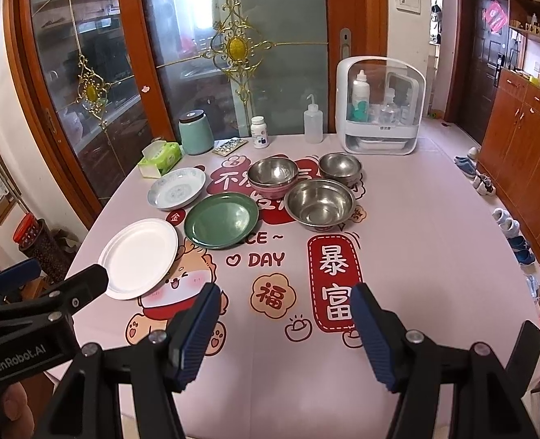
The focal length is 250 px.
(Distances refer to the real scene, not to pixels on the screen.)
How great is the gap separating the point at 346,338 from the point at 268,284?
16.8 centimetres

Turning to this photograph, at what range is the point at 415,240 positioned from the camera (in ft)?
1.524

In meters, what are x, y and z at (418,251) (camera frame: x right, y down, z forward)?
(0.306, 0.066, 0.446)

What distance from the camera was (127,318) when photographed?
409 millimetres

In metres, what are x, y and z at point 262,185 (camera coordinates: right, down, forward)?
(-0.016, -0.075, 0.545)

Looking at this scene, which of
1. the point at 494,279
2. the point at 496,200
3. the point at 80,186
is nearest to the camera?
the point at 494,279

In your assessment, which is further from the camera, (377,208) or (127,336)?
(377,208)

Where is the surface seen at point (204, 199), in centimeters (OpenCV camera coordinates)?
(-16.5, -5.1, 61.0)

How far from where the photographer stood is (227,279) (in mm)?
460

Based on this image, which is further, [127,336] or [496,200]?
[496,200]

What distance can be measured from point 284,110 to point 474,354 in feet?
2.934

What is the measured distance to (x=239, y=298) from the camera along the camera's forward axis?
42.9 cm

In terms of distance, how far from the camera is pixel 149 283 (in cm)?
45.7

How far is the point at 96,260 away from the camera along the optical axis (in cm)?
52.6

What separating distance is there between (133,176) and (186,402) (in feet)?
2.451

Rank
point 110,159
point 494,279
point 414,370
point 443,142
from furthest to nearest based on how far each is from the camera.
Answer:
1. point 443,142
2. point 110,159
3. point 494,279
4. point 414,370

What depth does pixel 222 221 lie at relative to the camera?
56.5 centimetres

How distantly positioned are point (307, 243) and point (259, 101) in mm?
574

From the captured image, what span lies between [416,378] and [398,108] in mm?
748

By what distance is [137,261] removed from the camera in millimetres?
512

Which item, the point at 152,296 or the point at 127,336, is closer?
the point at 127,336

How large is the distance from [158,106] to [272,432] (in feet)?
3.252

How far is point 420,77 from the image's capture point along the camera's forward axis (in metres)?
0.522
